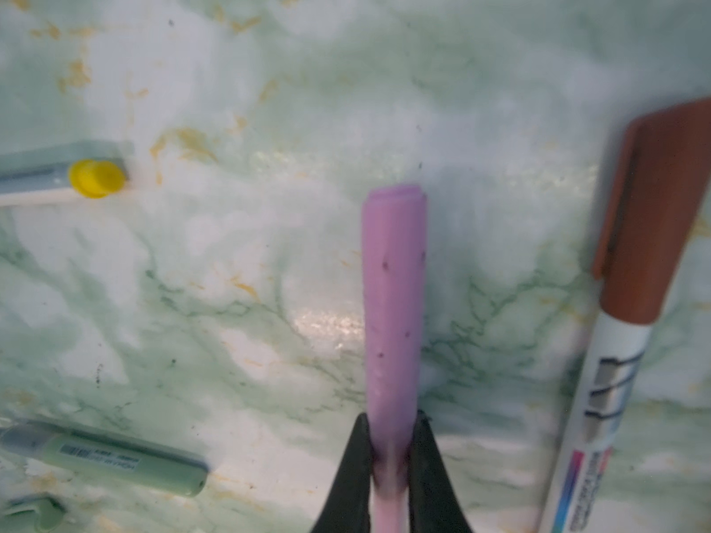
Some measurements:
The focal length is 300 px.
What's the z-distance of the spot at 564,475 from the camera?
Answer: 8.2 centimeters
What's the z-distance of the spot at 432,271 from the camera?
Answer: 7.8 centimeters
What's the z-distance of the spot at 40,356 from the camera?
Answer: 14.1 centimeters
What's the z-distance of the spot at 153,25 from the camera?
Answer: 7.9 centimeters
